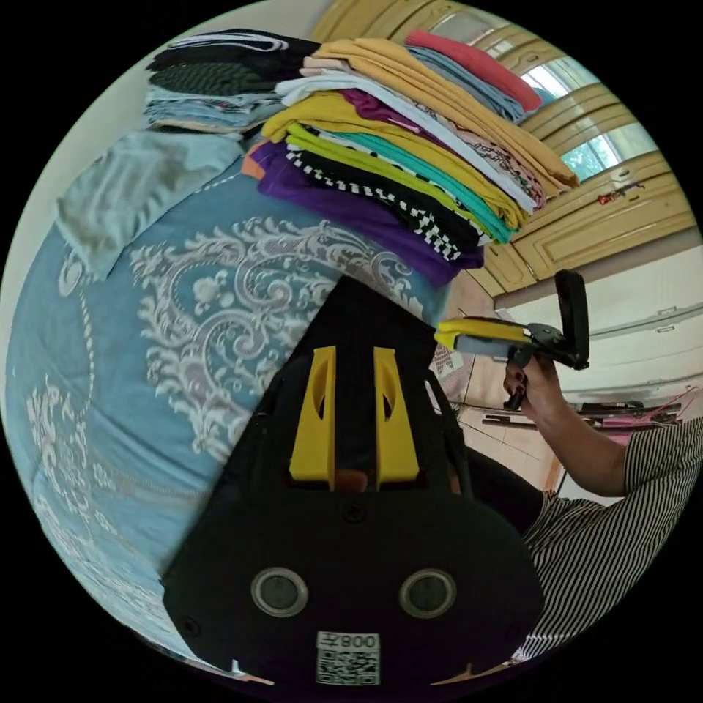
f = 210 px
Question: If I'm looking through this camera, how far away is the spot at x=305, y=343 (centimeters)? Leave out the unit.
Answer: 29.9

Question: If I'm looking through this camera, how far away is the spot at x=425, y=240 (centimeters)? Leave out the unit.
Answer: 31.9

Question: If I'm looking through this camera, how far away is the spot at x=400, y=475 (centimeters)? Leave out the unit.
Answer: 6.2

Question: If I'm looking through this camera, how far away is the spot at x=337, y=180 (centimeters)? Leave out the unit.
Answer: 26.8

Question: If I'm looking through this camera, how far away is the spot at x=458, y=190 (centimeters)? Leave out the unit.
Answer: 21.9

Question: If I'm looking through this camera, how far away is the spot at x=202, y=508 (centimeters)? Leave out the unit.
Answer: 21.5

